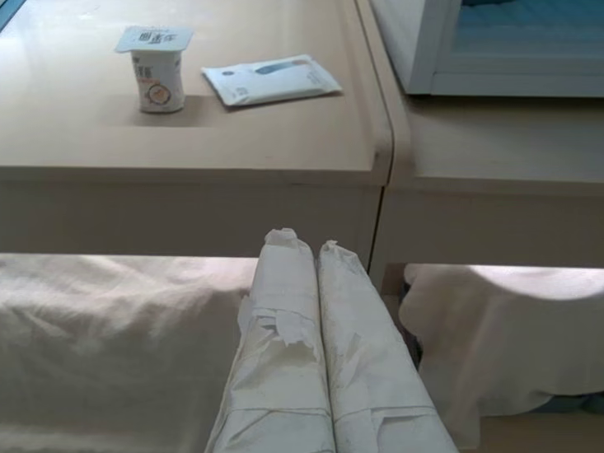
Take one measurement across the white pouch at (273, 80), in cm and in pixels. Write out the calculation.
True size ~ 12.1 cm
Endpoints: (214, 88), (328, 73)
Apparent size = sqrt((328 - 214)**2 + (88 - 73)**2) = 115 px
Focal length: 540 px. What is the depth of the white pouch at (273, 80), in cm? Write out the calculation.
Depth = focal length * true size / apparent size = 540 * 12.1 / 115 = 56.8 cm
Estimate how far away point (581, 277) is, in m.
0.72
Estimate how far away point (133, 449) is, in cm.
80.2
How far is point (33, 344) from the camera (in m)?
0.78
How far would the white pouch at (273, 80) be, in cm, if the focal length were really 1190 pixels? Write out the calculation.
Depth = focal length * true size / apparent size = 1190 * 12.1 / 115 = 125.2 cm
